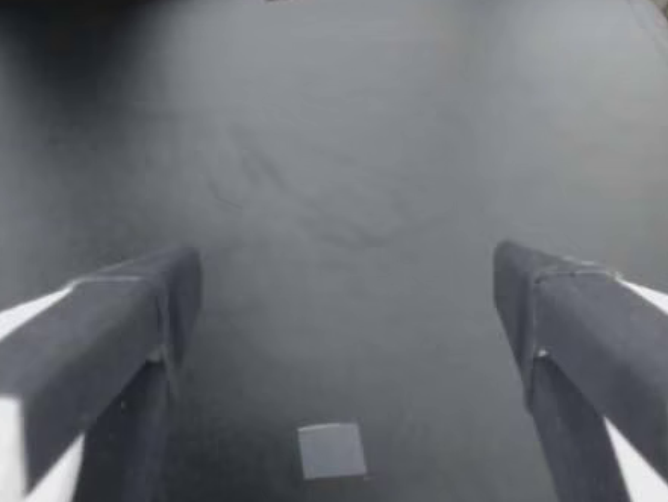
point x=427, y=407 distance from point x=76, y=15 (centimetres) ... 24
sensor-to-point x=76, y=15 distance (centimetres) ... 43
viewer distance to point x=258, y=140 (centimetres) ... 38
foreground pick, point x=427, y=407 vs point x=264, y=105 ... point x=427, y=407
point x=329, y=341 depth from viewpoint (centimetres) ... 31
